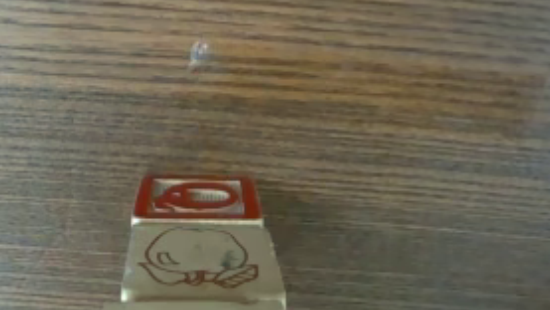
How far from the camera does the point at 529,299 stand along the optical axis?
7.50 inches

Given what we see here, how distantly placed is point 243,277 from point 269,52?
0.224ft

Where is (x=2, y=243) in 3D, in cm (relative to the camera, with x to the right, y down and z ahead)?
(-7.5, 2.4, 17.1)

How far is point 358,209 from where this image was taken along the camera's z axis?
0.583 ft

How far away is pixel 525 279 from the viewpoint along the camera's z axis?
0.619ft

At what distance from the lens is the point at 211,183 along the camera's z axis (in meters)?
0.163

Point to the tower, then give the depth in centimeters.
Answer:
(197, 263), 11.8 centimeters

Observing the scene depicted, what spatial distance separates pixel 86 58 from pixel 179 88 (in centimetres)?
2.5

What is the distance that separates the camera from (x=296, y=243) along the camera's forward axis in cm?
17.9

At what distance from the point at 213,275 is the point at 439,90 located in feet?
0.281

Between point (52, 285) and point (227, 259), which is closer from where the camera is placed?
point (227, 259)

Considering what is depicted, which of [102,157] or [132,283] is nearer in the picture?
[132,283]

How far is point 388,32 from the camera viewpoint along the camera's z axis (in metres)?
0.165

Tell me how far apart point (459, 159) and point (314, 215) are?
41mm

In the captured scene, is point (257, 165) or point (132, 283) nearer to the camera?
point (132, 283)

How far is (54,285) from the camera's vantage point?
17.6 centimetres

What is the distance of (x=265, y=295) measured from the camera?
10.9cm

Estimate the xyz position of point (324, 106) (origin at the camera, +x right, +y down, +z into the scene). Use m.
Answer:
(0.012, -0.012, 0.169)
